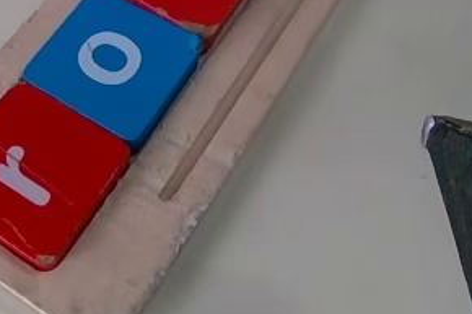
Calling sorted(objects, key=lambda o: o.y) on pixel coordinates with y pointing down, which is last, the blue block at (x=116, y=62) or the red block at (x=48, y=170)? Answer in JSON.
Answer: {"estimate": "the red block"}
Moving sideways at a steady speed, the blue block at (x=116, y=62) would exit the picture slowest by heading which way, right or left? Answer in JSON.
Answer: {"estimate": "right"}
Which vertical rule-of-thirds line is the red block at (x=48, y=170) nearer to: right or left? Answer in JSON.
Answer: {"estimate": "left"}
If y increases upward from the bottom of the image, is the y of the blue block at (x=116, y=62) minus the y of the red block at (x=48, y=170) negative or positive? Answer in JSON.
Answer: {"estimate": "positive"}
